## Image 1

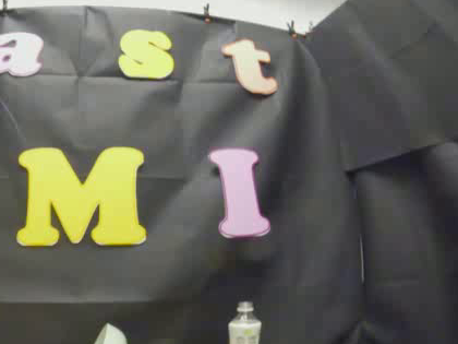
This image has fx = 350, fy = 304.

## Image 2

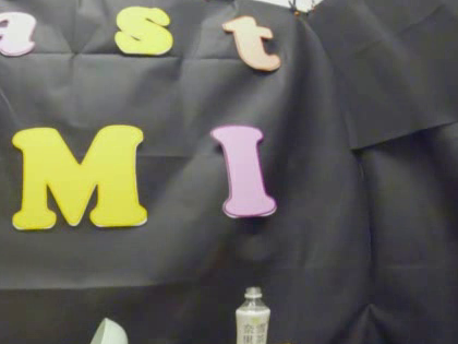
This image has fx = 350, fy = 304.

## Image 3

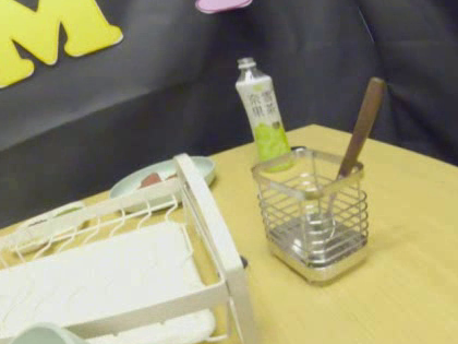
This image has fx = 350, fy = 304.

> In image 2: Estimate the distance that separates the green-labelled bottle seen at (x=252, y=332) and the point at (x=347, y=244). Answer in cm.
Just about 61.9 cm.
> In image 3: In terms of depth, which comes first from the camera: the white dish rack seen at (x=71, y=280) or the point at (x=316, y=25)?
Looks like the white dish rack seen at (x=71, y=280).
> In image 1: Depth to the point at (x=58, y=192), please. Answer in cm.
Its depth is about 85.4 cm.
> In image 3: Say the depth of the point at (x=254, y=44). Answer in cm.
It's roughly 89.6 cm from the lens.
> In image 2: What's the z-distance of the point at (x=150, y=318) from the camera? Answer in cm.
About 78.5 cm from the camera.
